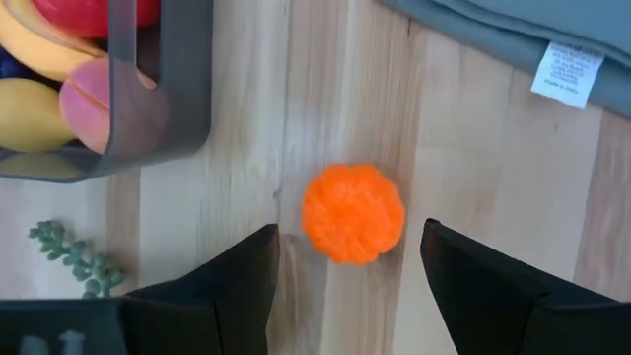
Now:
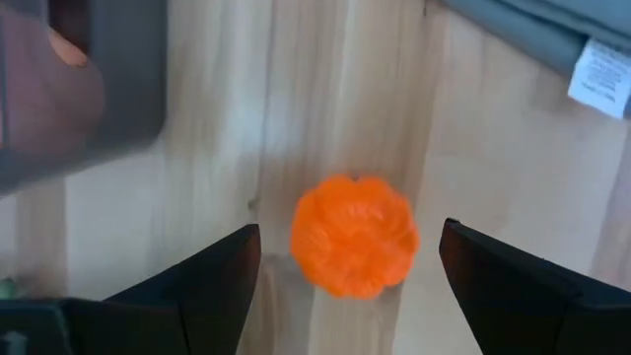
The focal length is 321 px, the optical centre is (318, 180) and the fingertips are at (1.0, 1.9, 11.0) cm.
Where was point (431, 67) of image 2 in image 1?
[417, 75]
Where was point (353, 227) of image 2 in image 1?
[347, 202]
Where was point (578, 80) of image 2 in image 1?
[541, 77]
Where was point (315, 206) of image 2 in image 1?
[318, 188]
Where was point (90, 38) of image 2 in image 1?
[160, 72]
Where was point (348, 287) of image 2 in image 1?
[345, 253]
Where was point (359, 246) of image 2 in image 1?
[352, 217]
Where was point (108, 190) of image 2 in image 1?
[169, 186]
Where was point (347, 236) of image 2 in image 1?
[342, 209]
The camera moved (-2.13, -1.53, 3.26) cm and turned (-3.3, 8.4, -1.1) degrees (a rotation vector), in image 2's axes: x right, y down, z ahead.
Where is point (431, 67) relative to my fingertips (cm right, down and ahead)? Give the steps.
Match in image 1: (417, 75)
Lens distortion: small
With the camera's turn undone = (417, 75) rotated by (3.3, -8.4, 1.1) degrees = (371, 60)
Shift in x = 371 - 431 = -60 px
Pixels from centre = 371 - 318 = 53 px
Depth = (focal length · move right - pixels from centre · move ahead) / shift = (321 · (-2.13) - 53 · 3.26) / (-60) = (-683.73 - 172.78) / (-60) = -856.51 / (-60) = 14.3 cm
Right of the camera = (x - centre x) · depth / focal length = (431 - 318) · 14.3 / 321 = 5.0 cm
Down from the camera = (y - centre y) · depth / focal length = (67 - 180) · 14.3 / 321 = -5.0 cm
Offset = (right, down, depth) - fingertips = (5.0, -5.0, 14.3) - (1.0, 1.9, 11.0) = (4.0, -6.9, 3.3) cm
Between the fingers? no
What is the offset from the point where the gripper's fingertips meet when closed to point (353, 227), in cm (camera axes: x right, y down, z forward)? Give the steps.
Match in image 1: (347, 202)
Lens distortion: small
With the camera's turn undone = (347, 202) rotated by (3.3, -8.4, 1.1) degrees = (300, 184)
Shift in x = 300 - 353 = -53 px
Pixels from centre = 300 - 318 = -18 px
Depth = (focal length · move right - pixels from centre · move ahead) / shift = (321 · (-2.13) - (-18) · 3.26) / (-53) = (-683.73 - (-58.68)) / (-53) = -625.05 / (-53) = 11.8 cm
Right of the camera = (x - centre x) · depth / focal length = (353 - 318) · 11.8 / 321 = 1.3 cm
Down from the camera = (y - centre y) · depth / focal length = (227 - 180) · 11.8 / 321 = 1.7 cm
Offset = (right, down, depth) - fingertips = (1.3, 1.7, 11.8) - (1.0, 1.9, 11.0) = (0.3, -0.2, 0.8) cm
Between the fingers? maybe
